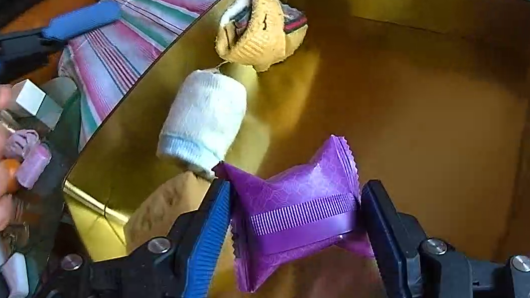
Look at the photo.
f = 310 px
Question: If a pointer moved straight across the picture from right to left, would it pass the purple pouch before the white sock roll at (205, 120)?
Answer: yes

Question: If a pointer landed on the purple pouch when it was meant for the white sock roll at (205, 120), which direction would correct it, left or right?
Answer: left

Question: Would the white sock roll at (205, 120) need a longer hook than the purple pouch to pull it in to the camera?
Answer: yes

